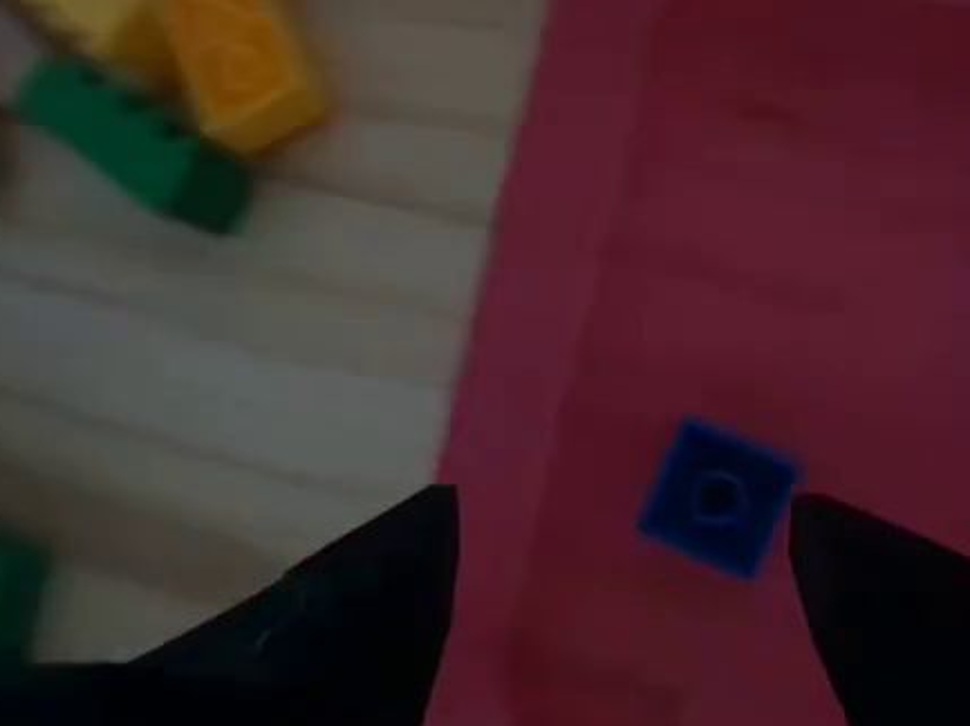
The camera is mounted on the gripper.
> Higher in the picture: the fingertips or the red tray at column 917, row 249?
The red tray at column 917, row 249.
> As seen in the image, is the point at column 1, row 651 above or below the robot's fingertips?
Below.
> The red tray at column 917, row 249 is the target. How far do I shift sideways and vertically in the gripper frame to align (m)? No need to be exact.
0.09 m right, 0.02 m up.
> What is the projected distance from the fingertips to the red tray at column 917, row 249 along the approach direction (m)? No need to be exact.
0.11 m.
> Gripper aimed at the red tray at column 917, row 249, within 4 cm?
no
